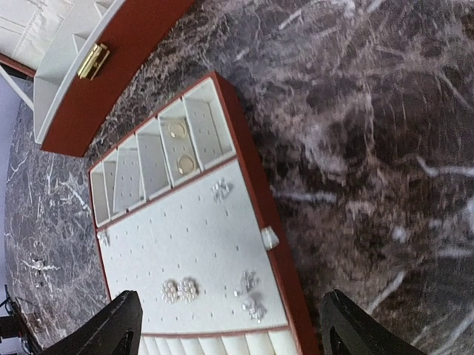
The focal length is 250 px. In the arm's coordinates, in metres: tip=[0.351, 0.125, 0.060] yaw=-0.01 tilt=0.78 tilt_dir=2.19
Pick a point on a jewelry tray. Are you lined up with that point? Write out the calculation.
Jewelry tray: at (185, 208)
Spot straight below the gripper: (258, 290)
Gap right in the picture ~ -0.046 m
Gap up in the picture ~ 0.042 m
Picture right, in the arm's axes = (cos(yaw), sin(yaw)) = (cos(-0.01), sin(-0.01)) = (1.000, -0.010)
Picture up, in the arm's axes = (-sin(yaw), cos(yaw)) = (0.010, 1.000)
Move = gap right * picture right + gap up * picture up = -0.046 * (1.000, -0.010) + 0.042 * (0.010, 1.000) = (-0.046, 0.042) m
Goal = tip + move = (0.351, 0.125) + (-0.046, 0.042) = (0.305, 0.167) m
Length of the move = sqrt((-0.046)**2 + 0.042**2) = 0.062 m
Lined up (within 0.02 m)? 0.062 >= 0.02, so no
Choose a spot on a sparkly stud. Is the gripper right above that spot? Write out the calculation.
Sparkly stud: at (168, 288)
Spot straight below the gripper: (258, 290)
Gap right in the picture ~ -0.060 m
Gap up in the picture ~ -0.009 m
Picture right, in the arm's axes = (cos(yaw), sin(yaw)) = (cos(-0.01), sin(-0.01)) = (1.000, -0.010)
Picture up, in the arm's axes = (-sin(yaw), cos(yaw)) = (0.010, 1.000)
Move = gap right * picture right + gap up * picture up = -0.060 * (1.000, -0.010) + (-0.009) * (0.010, 1.000) = (-0.060, -0.008) m
Goal = tip + move = (0.351, 0.125) + (-0.060, -0.008) = (0.291, 0.117) m
Length of the move = sqrt((-0.060)**2 + (-0.008)**2) = 0.061 m
Lined up (within 0.02 m)? 0.061 >= 0.02, so no
